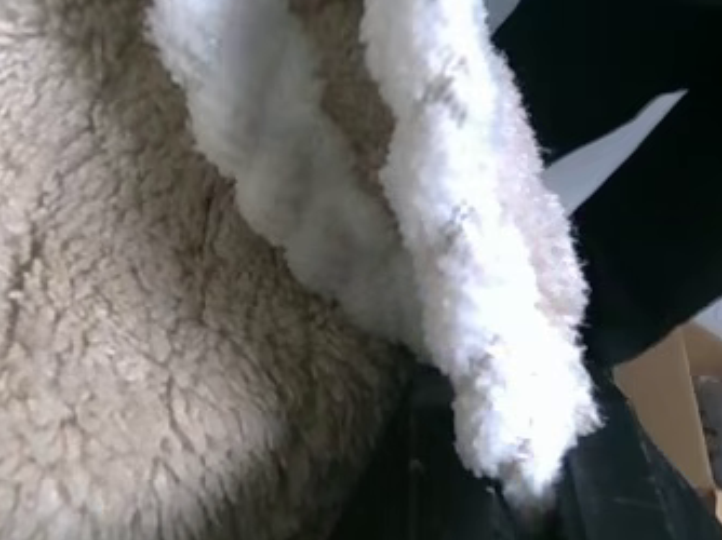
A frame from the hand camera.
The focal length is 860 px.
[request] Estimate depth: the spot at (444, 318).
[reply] 7 cm
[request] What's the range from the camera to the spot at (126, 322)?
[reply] 8 cm
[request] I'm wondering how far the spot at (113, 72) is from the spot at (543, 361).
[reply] 5 cm
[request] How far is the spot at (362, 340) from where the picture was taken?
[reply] 9 cm
